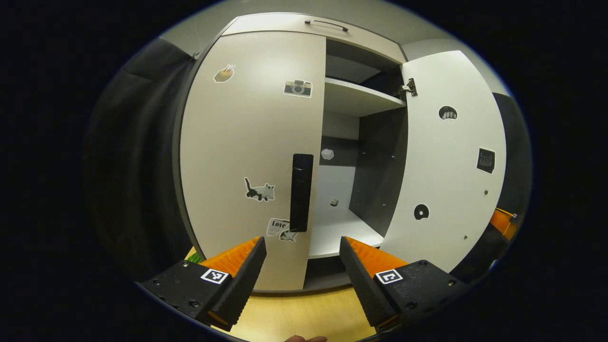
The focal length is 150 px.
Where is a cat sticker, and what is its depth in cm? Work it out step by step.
Position in the image: (260, 194)
Edge pixels: (246, 187), (274, 195)
Span in the image = sqrt((274 - 246)**2 + (195 - 187)**2) = 29 px
True span ~ 5.0 cm
Distance from the camera = focal length * true span / span in the image = 150 * 5.0 / 29 = 25.9 cm
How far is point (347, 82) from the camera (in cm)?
26.4
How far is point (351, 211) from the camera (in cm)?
56.0
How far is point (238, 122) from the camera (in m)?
0.215
